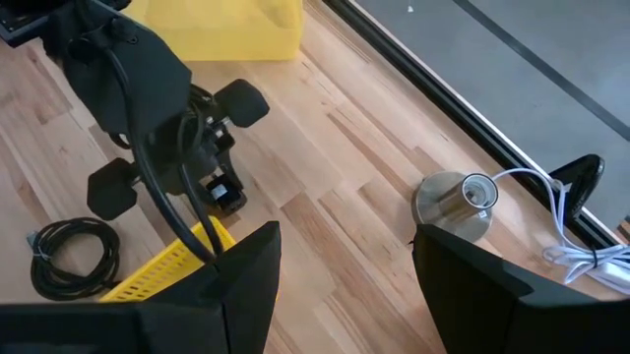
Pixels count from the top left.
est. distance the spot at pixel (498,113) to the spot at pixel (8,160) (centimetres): 174
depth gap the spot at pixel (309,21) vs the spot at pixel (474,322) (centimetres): 46
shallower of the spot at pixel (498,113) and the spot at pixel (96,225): spot at pixel (96,225)
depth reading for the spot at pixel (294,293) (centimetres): 37
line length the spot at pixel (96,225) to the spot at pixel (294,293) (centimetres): 25
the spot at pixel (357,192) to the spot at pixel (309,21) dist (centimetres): 31
